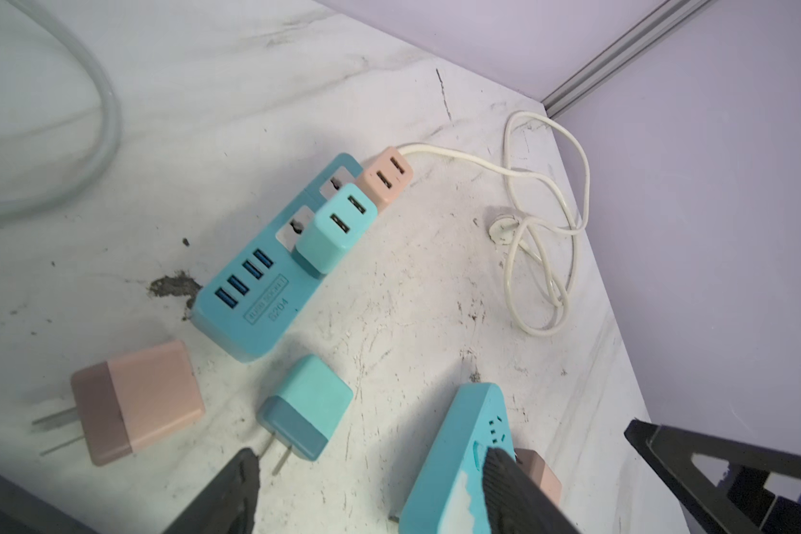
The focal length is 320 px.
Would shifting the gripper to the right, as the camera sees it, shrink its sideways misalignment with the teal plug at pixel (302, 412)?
no
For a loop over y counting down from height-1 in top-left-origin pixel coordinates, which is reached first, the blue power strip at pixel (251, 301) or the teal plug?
the teal plug
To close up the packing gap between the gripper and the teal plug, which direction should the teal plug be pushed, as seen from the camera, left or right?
right
